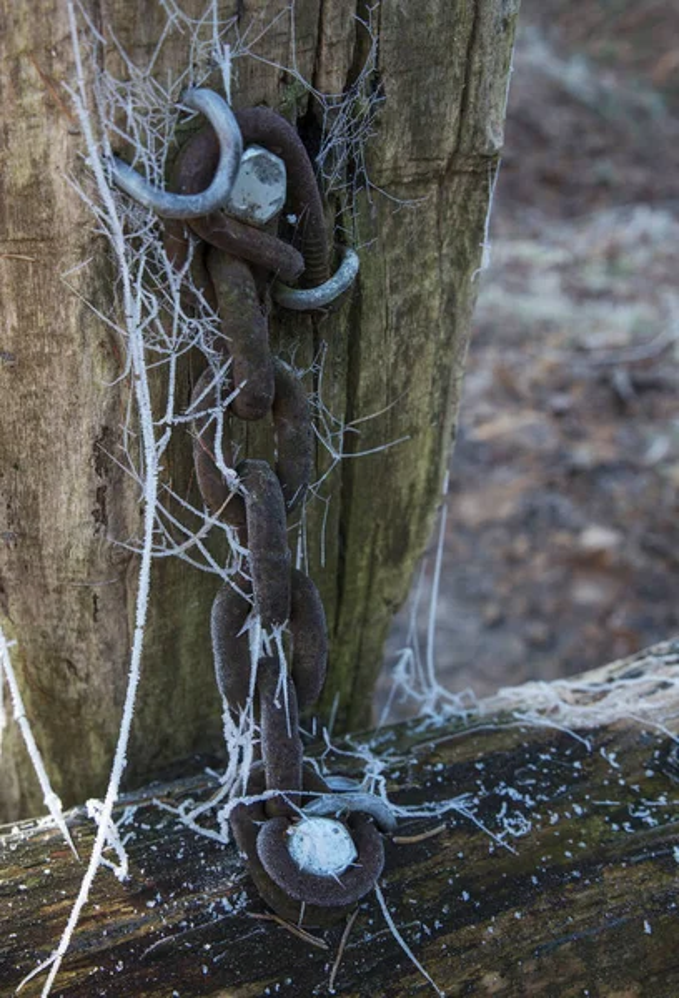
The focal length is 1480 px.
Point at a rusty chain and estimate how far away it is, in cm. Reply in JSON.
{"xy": [267, 504], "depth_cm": 44.4}
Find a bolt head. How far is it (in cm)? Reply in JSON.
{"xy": [257, 187], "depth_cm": 42.9}
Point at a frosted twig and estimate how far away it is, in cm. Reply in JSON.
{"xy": [403, 940], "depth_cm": 45.7}
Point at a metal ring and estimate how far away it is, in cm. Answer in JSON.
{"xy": [218, 180], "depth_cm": 41.6}
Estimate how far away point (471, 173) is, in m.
0.497
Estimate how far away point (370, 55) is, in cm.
45.1
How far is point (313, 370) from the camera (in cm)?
49.2
